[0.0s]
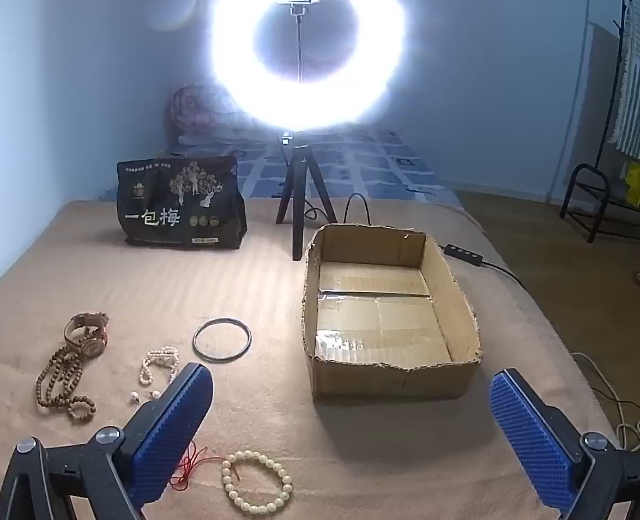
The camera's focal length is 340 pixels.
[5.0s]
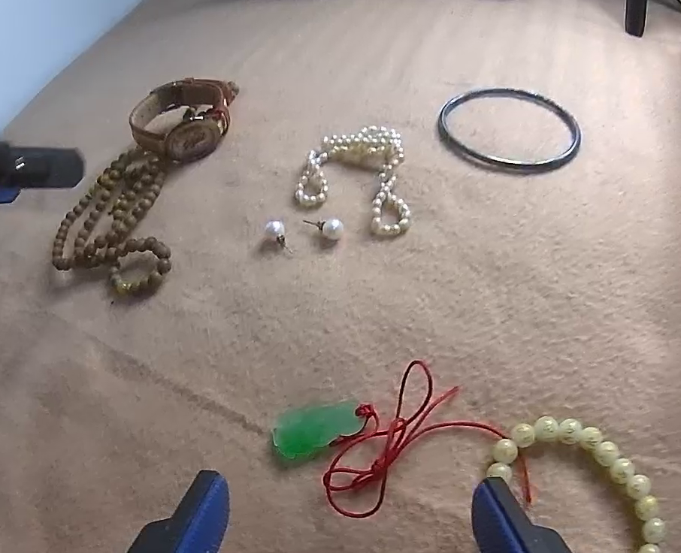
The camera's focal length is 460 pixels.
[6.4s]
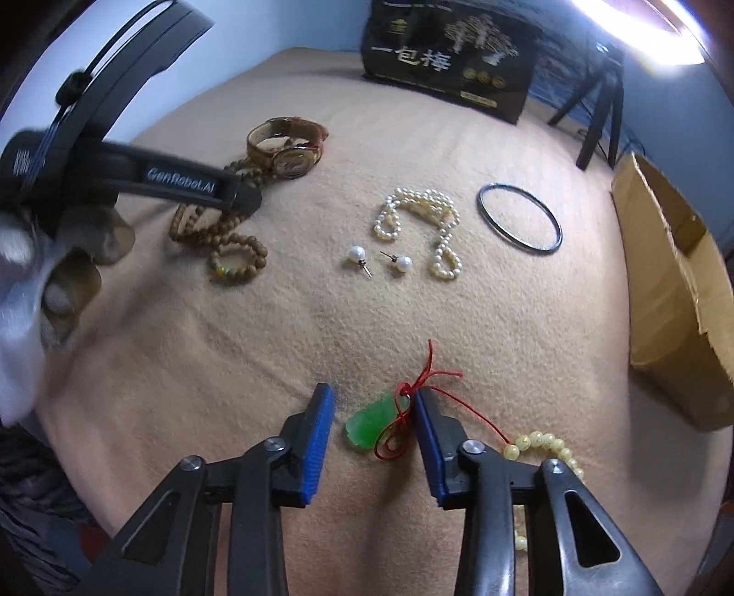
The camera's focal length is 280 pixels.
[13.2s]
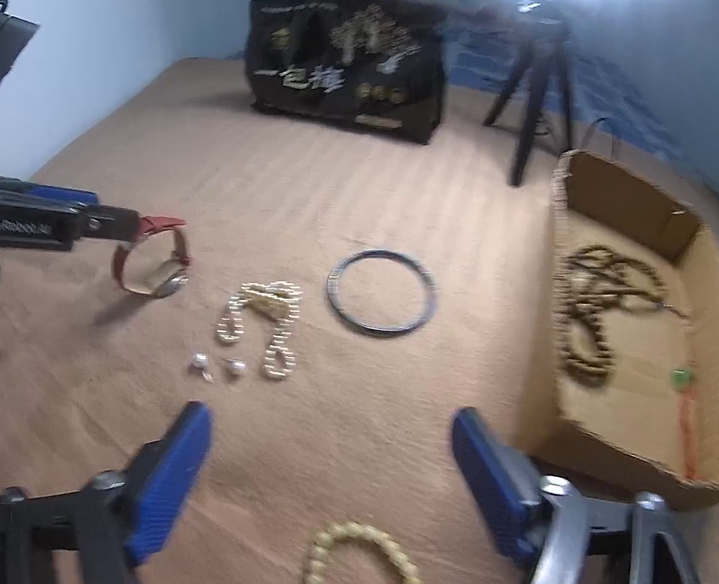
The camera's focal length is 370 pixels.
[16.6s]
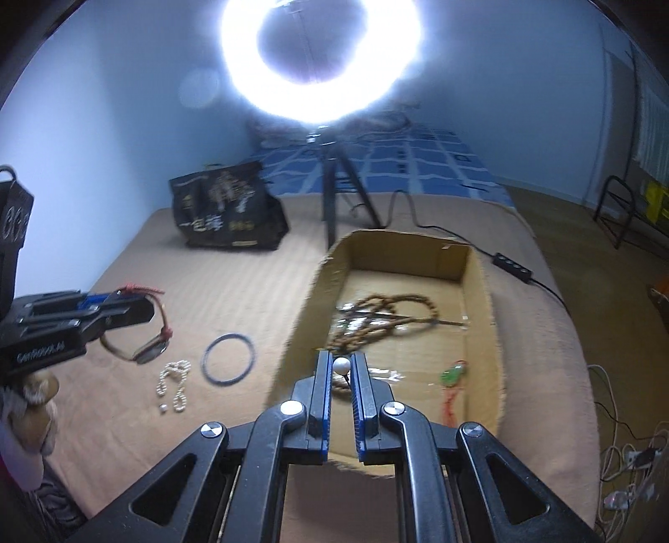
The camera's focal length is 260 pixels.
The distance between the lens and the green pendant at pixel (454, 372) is 22.7 centimeters.
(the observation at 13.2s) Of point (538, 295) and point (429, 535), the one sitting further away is point (538, 295).
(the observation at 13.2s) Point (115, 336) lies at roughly 21.9 centimeters from the camera.
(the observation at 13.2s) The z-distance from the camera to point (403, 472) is 17.5 centimeters.
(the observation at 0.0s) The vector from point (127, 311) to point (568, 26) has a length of 241.4 centimeters.
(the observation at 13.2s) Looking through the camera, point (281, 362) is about 21.2 centimeters away.
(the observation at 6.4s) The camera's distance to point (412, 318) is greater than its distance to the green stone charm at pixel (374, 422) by 2.1 centimeters.
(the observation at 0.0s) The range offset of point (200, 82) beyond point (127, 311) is 68.5 centimeters.
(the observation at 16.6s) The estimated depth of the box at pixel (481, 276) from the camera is 24.6 centimeters.
